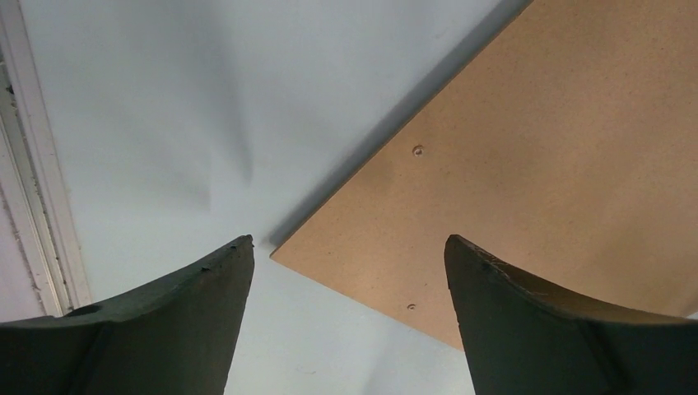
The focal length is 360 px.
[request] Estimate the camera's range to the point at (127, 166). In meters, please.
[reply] It's roughly 0.144 meters from the lens.
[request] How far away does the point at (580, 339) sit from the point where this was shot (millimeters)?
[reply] Roughly 61 millimeters.
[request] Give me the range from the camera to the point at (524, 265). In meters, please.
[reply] Maybe 0.219 meters.
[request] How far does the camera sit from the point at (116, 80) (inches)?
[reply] 4.8 inches or so.
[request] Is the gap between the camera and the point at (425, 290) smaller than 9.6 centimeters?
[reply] no
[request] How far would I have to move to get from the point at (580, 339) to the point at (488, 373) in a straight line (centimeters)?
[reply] About 4.9 centimeters.
